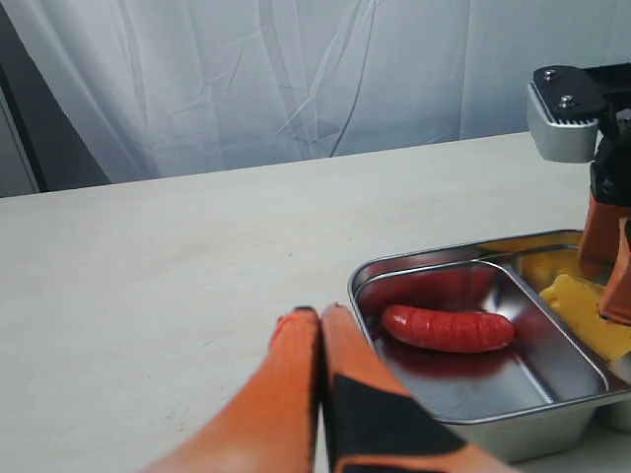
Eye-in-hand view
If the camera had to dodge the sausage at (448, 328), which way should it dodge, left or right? left
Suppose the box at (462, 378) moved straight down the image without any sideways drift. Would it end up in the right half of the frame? yes
